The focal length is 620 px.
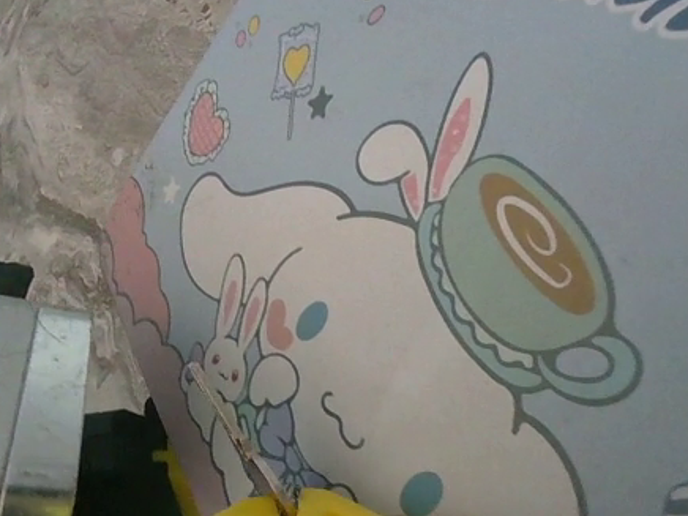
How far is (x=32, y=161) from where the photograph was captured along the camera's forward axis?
37.3 cm

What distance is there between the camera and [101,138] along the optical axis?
32.0cm

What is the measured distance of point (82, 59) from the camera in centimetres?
35.1

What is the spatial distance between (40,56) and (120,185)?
0.16 metres

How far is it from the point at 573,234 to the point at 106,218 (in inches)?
10.31

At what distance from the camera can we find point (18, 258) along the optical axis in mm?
362

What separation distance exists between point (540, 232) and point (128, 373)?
221 mm

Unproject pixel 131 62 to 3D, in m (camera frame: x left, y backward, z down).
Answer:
(0.110, -0.314, -0.101)

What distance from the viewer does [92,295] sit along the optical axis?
299mm

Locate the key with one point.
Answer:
(243, 439)

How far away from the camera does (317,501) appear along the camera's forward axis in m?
0.09

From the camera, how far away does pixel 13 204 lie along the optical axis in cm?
38.0

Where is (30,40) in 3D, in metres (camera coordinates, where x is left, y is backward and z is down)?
(0.214, -0.408, -0.149)

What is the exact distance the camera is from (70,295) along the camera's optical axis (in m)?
0.31
